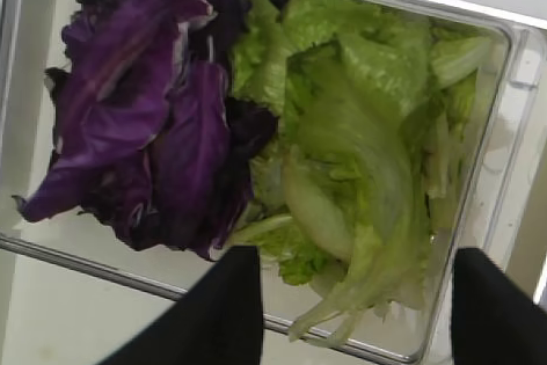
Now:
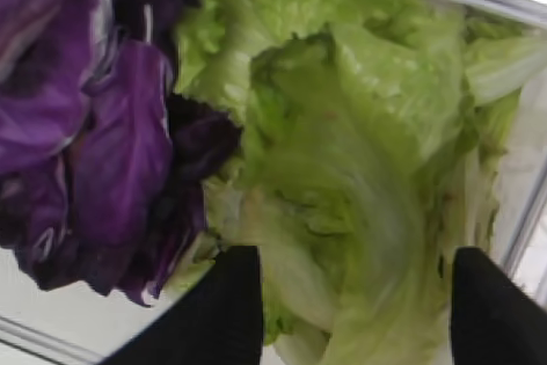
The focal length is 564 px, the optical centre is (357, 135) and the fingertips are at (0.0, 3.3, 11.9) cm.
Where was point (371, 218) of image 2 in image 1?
[374, 173]
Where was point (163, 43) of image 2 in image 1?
[222, 60]
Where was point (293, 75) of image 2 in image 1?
[314, 67]
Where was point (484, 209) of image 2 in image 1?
[454, 157]
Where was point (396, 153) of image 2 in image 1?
[387, 116]
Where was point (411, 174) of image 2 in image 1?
[397, 129]
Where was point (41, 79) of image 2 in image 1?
[136, 92]
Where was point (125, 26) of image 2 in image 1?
[195, 51]
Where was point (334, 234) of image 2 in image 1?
[348, 179]
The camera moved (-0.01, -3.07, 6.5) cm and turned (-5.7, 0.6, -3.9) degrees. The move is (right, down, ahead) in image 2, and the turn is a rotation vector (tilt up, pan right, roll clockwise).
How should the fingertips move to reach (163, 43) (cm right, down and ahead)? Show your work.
In image 1: (222, 60)
Lens distortion: small
With the camera's turn undone = (222, 60) rotated by (5.7, -0.6, 3.9) degrees = (221, -8)
Shift in x = 221 - 163 = 58 px
Pixels from centre = 221 - 357 = -136 px
Depth = (focal length * move right - pixels from centre * move ahead) / shift = (564 * (-0.01) - (-136) * 6.5) / 58 = (-5.64 - (-884)) / 58 = 878.36 / 58 = 15.1 cm
Right of the camera = (x - centre x) * depth / focal length = (163 - 357) * 15.1 / 564 = -5.2 cm
Down from the camera = (y - centre y) * depth / focal length = (43 - 135) * 15.1 / 564 = -2.5 cm
Offset = (right, down, depth) - fingertips = (-5.2, -2.5, 15.1) - (0.0, 3.3, 11.9) = (-5.2, -5.8, 3.2) cm
Between the fingers? no
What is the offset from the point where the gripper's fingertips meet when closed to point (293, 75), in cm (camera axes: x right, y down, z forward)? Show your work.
In image 1: (314, 67)
Lens distortion: small
With the camera's turn undone = (314, 67) rotated by (5.7, -0.6, 3.9) degrees = (314, 6)
Shift in y = 6 - 75 = -69 px
Pixels from centre = 6 - 135 = -129 px
Depth = (focal length * move down - pixels from centre * move ahead) / shift = (564 * (-3.07) - (-129) * 6.5) / (-69) = (-1731.48 - (-838.5)) / (-69) = -892.98 / (-69) = 12.9 cm
Right of the camera = (x - centre x) * depth / focal length = (293 - 357) * 12.9 / 564 = -1.5 cm
Down from the camera = (y - centre y) * depth / focal length = (75 - 135) * 12.9 / 564 = -1.4 cm
Offset = (right, down, depth) - fingertips = (-1.5, -1.4, 12.9) - (0.0, 3.3, 11.9) = (-1.5, -4.7, 1.0) cm
Between the fingers? no
